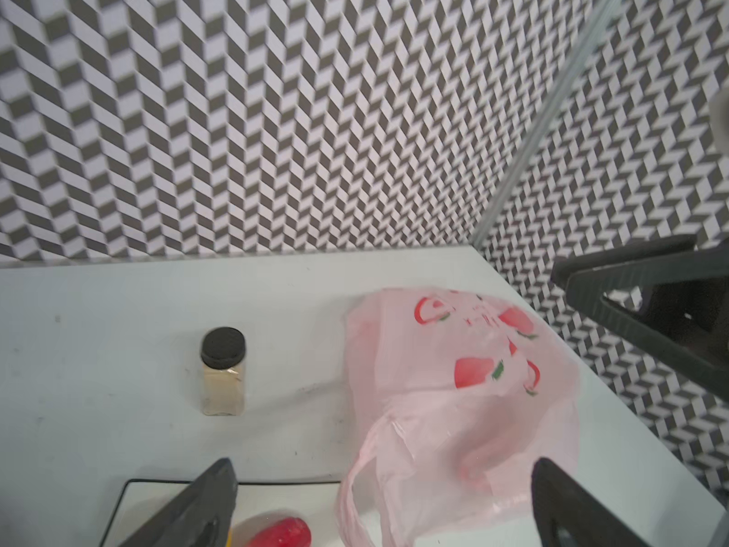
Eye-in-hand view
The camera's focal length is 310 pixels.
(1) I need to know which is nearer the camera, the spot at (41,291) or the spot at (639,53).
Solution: the spot at (41,291)
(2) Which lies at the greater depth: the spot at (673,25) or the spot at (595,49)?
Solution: the spot at (595,49)
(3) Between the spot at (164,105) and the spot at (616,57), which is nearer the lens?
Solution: the spot at (164,105)
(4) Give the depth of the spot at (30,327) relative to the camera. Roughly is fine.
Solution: 39 cm
